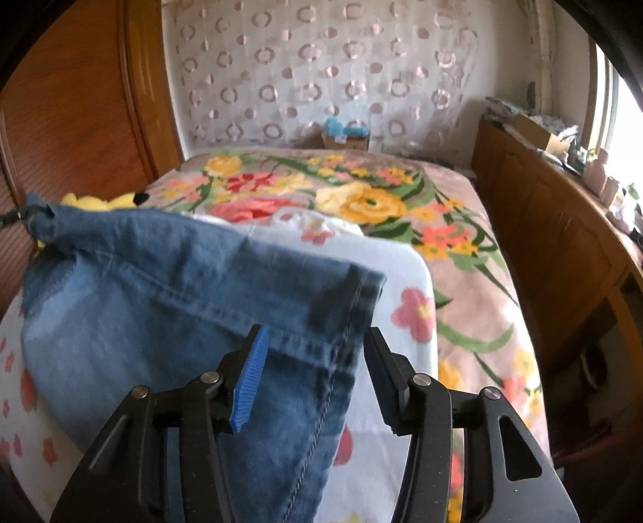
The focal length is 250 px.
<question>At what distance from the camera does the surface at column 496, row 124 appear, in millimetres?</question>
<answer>I'd estimate 1129 millimetres.</answer>
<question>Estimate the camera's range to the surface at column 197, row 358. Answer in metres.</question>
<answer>Close to 0.144 metres.</answer>
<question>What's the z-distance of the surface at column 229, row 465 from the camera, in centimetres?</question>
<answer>Looks like 9.6 centimetres.</answer>
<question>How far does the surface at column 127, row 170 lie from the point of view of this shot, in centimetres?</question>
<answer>Around 87.1 centimetres.</answer>
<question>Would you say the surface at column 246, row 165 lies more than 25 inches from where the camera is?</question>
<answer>yes</answer>
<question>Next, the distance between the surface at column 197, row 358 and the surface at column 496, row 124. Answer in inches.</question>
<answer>They're about 76.0 inches apart.</answer>
